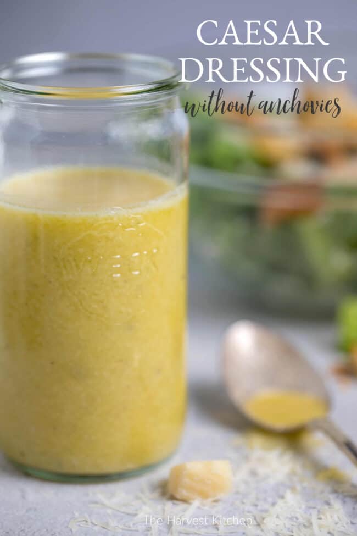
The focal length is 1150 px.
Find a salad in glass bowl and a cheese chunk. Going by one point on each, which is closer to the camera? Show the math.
Salad in glass bowl: at (278, 205), depth ≈ 59.5 cm
Cheese chunk: at (200, 480), depth ≈ 45.1 cm
Depths: 45.1 < 59.5
Closer: cheese chunk
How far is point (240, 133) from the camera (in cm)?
59.7
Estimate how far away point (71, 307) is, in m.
0.445
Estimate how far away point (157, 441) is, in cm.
47.4
